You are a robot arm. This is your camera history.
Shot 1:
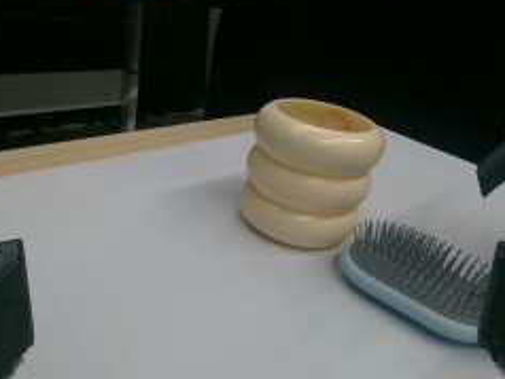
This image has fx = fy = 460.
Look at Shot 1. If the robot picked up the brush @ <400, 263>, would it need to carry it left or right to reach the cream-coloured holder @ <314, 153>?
Left
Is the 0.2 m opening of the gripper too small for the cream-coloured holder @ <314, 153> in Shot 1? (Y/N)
N
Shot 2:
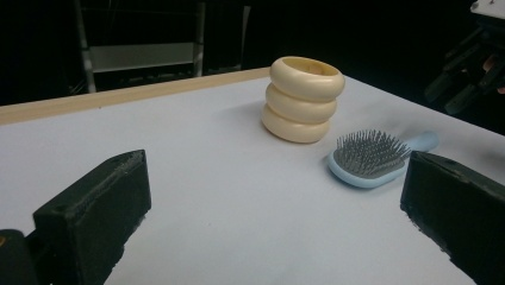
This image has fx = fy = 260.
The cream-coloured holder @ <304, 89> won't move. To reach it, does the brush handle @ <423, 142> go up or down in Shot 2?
Up
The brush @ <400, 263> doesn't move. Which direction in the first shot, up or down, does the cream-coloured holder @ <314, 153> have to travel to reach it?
Down
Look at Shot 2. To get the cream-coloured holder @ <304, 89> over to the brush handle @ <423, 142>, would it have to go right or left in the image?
Right
